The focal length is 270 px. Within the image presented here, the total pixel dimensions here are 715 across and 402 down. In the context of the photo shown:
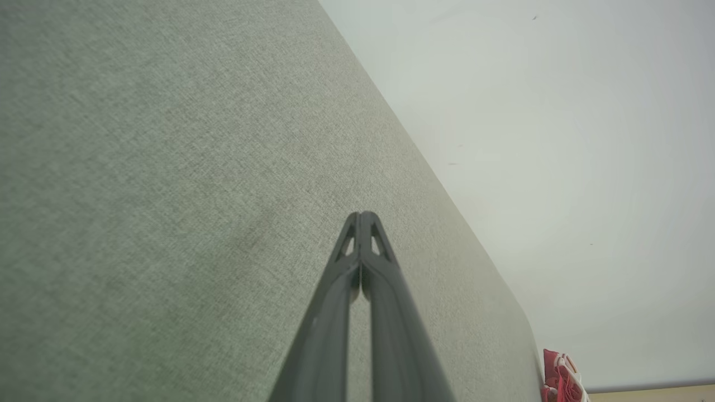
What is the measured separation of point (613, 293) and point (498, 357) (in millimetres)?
669

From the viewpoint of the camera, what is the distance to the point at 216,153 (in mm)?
141

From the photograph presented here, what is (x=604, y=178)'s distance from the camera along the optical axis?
0.572 meters

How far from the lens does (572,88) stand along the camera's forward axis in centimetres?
49.2

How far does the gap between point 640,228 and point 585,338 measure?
0.460 metres

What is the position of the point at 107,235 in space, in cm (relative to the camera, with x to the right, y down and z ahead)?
(-9.5, 0.8, 9.9)

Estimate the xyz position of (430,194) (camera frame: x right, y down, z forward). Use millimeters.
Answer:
(104, -28, 383)

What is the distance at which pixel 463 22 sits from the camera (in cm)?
47.0

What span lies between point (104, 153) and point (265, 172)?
0.074m

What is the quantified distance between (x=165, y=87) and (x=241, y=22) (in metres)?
0.100

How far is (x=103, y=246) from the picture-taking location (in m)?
0.097

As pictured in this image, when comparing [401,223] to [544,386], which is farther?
[544,386]

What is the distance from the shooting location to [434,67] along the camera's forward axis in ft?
1.714

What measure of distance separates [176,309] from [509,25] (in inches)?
24.27

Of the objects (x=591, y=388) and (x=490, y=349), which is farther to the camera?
(x=591, y=388)

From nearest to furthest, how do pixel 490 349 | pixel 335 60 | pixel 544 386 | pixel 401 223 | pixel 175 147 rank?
pixel 175 147
pixel 401 223
pixel 335 60
pixel 490 349
pixel 544 386

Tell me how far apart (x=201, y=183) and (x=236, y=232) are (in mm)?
29

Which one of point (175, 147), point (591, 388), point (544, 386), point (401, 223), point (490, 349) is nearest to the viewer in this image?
point (175, 147)

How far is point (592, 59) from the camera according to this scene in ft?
1.500

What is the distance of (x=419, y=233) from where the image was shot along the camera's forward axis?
11.61 inches

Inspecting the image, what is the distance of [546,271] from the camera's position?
2.458ft

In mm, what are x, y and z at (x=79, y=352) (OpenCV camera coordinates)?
(-94, 47, 85)
